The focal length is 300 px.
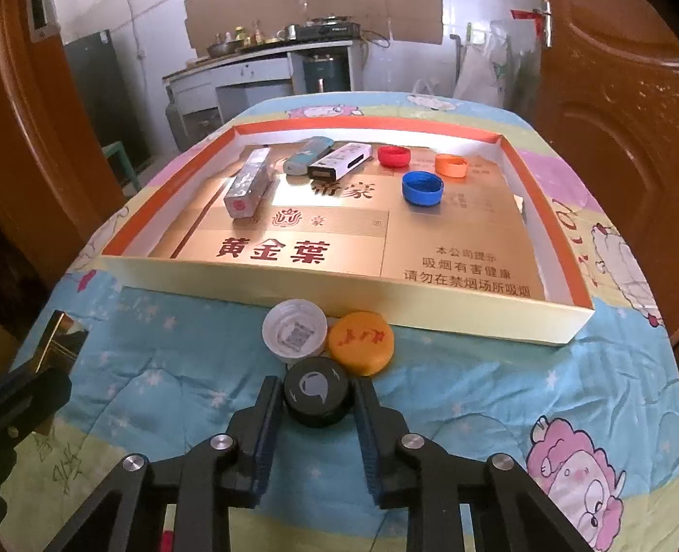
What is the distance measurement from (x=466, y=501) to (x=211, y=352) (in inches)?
5.23

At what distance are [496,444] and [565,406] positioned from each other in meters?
0.046

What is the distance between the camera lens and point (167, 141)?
7.365 feet

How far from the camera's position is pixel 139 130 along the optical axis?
6.839 feet

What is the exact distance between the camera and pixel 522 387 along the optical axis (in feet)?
0.374

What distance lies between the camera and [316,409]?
107mm

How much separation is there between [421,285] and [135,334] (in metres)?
0.165

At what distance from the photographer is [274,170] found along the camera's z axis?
0.829ft

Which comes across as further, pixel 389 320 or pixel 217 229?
pixel 217 229

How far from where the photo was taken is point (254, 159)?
237mm

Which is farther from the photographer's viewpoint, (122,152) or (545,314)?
(122,152)

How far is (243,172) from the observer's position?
0.733 ft

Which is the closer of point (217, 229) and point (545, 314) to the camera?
point (545, 314)

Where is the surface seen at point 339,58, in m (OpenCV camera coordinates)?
(0.021, -1.203, 1.330)

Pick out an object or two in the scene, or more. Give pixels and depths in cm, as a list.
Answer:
- orange cap (361,342): 12.9 cm
- black bottle cap (316,396): 11.1 cm
- black-and-white box (340,160): 23.5 cm
- teal lighter (308,154): 25.6 cm
- white cap (295,330): 13.5 cm
- cartoon quilt (179,364): 13.7 cm

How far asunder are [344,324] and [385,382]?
32 millimetres

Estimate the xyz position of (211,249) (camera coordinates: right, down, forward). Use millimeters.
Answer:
(-90, -20, 197)

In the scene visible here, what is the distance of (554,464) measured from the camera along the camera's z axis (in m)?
0.087
